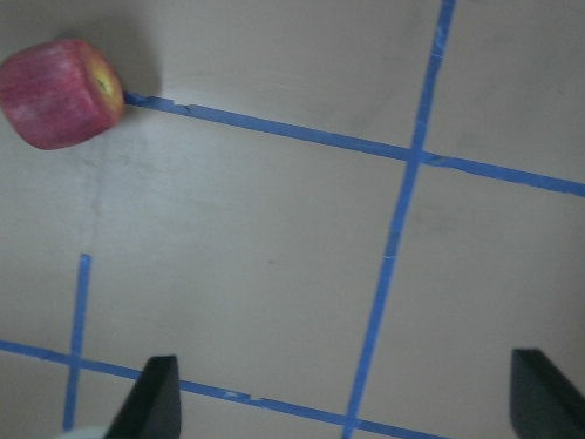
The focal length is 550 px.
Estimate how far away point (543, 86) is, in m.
0.402
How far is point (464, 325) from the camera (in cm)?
44.6
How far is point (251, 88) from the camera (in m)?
0.416
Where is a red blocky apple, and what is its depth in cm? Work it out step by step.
Position in the image: (58, 88)
Opposite edges: (6, 117), (111, 68)
Apparent size = √((111 - 6)² + (117 - 68)²) = 116 px
Physical size ≈ 7.7 cm
Distance from the camera = focal length · physical size / apparent size = 550 · 7.7 / 116 = 36.5 cm
